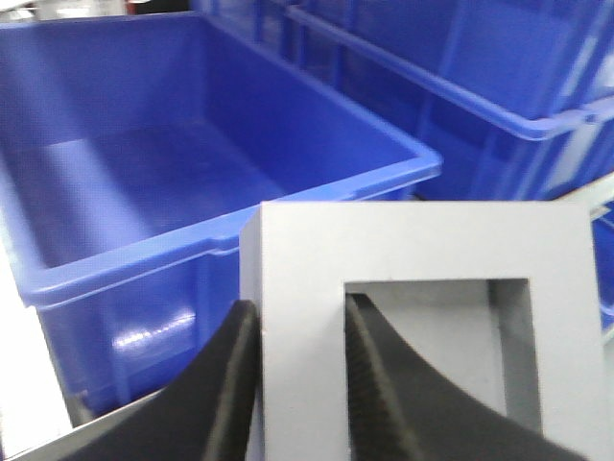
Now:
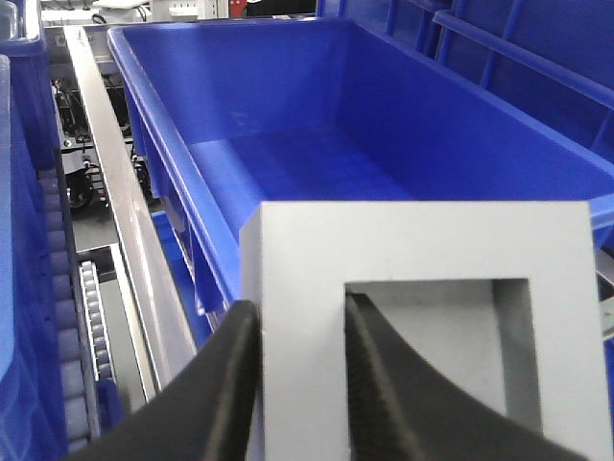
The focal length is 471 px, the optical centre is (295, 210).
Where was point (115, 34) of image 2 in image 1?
out of view
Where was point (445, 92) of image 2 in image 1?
[284, 82]
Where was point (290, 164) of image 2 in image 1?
[154, 159]
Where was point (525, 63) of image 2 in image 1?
[364, 53]
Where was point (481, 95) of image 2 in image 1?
[311, 83]
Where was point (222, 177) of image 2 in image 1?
[80, 176]
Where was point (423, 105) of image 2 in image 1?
[270, 95]
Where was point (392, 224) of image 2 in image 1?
moved
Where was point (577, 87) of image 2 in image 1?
[404, 73]
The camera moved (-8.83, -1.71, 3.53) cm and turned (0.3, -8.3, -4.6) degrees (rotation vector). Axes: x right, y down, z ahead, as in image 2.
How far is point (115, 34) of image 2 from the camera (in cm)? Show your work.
Same point in image 1: out of view, so can't triangulate
Depth by eye ~ 55.2 cm
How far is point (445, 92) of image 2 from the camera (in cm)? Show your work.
Same point in image 1: (284, 82)
Lens distortion: small
Without the rotation = (284, 82) rotated by (-0.3, 8.3, 4.6) degrees = (363, 86)
Parallax in x = 363 - 445 = -82 px
Pixels from centre = 363 - 295 = 68 px
Depth = (focal length * move right - pixels from centre * move ahead) / parallax = (471 * (-8.83) - 68 * 3.53) / (-82) = (-4158.93 - 240.04) / (-82) = -4398.97 / (-82) = 53.6 cm
